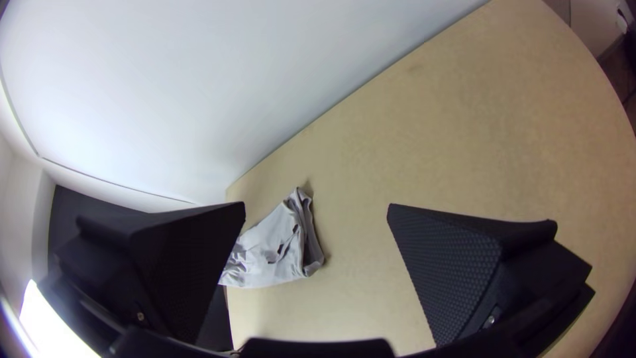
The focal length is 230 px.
distance camera to the spot at (x=272, y=24): 0.354 m
the spot at (x=290, y=69) depth: 0.453 m
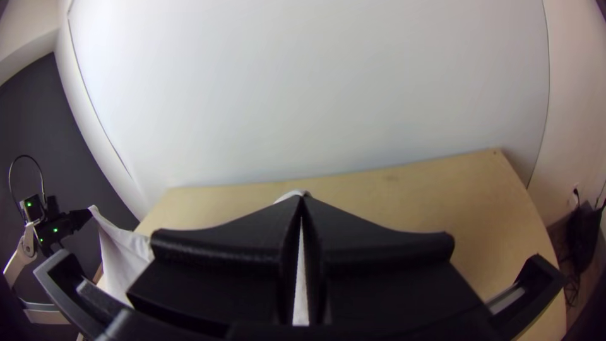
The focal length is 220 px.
distance camera to the spot at (x=237, y=120): 0.579 m
the spot at (x=161, y=98) depth: 0.598 m
